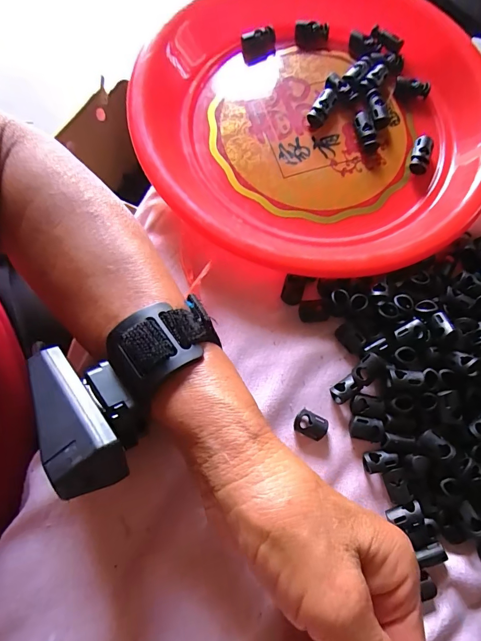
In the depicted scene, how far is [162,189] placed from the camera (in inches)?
9.95

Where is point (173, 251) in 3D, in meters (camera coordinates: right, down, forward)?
(-0.041, -0.044, 0.264)

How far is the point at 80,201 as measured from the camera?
211mm

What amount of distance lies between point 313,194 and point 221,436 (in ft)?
0.636

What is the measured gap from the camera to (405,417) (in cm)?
20.2

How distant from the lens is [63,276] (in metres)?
0.203

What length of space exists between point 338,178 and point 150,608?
29.7cm

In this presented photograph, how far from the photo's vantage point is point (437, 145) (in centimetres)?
27.4

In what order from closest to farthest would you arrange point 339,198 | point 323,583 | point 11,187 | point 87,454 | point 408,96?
point 323,583, point 87,454, point 11,187, point 339,198, point 408,96

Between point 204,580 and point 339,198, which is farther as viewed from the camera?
point 339,198

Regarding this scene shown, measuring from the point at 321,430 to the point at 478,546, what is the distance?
4.39 inches

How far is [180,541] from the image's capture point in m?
0.200

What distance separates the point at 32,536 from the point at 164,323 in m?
0.141

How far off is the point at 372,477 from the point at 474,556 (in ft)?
0.233

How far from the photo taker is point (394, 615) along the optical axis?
13.0 centimetres

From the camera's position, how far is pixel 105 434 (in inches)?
6.51

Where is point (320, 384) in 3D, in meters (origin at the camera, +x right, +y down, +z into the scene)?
(0.053, 0.042, 0.226)

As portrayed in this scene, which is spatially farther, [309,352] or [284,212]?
[284,212]

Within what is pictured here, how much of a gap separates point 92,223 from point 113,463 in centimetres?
12.1

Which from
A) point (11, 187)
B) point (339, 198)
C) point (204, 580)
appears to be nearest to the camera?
point (204, 580)

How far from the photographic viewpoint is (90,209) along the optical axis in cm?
21.1

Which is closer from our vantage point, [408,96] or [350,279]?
[350,279]

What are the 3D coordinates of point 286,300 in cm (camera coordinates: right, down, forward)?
(3.4, -1.2, 24.5)
